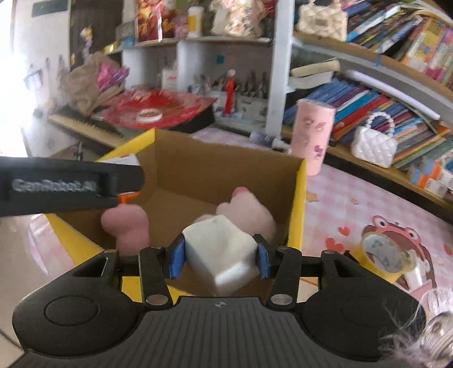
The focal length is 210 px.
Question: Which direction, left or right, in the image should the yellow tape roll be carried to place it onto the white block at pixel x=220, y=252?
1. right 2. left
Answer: 2

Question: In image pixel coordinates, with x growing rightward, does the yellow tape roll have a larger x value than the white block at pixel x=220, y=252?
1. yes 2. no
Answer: 1

